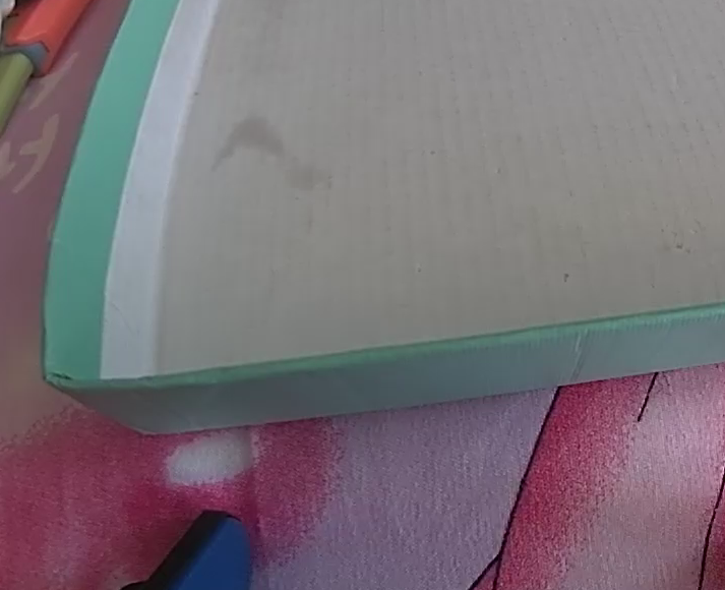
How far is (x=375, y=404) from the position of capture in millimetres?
105

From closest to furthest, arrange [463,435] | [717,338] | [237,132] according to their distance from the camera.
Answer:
[717,338] → [463,435] → [237,132]

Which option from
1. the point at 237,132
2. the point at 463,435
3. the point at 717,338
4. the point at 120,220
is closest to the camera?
the point at 717,338

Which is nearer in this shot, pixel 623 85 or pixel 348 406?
pixel 348 406

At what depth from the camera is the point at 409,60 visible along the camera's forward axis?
147mm

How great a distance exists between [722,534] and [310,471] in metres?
0.074

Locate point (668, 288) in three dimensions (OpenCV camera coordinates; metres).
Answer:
(0.057, -0.002, 0.108)

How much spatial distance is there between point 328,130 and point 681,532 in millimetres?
112

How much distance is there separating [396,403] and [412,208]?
0.042 metres

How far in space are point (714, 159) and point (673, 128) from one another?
0.038 ft

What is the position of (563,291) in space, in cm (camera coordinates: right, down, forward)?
(3.7, -0.1, 11.3)

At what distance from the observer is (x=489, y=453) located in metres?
0.105

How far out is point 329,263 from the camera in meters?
0.126

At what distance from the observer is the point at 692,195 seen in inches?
4.53

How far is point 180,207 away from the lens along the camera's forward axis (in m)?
0.142

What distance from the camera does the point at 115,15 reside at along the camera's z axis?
19.7 centimetres

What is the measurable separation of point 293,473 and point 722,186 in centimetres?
10.4

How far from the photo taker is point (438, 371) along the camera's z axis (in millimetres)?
92

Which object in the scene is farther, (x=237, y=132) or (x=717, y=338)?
(x=237, y=132)

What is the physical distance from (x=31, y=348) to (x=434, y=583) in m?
0.108

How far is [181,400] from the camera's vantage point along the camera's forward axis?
0.322 feet

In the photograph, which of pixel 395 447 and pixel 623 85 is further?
pixel 623 85

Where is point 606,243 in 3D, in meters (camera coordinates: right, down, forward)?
(0.047, -0.010, 0.115)
